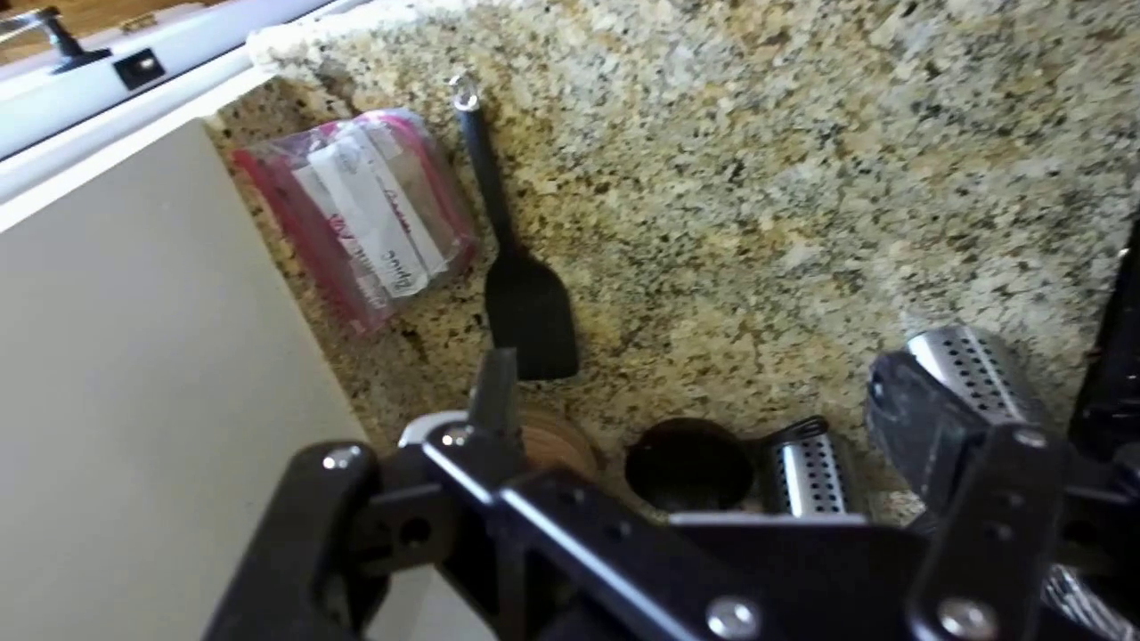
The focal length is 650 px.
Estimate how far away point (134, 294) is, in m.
0.462
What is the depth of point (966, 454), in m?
0.126
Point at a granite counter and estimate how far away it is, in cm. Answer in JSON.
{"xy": [756, 178], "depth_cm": 61.2}
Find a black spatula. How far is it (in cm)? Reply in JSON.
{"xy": [531, 312], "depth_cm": 72.3}
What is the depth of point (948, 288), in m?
0.657
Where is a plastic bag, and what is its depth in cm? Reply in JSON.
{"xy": [374, 215], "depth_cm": 59.9}
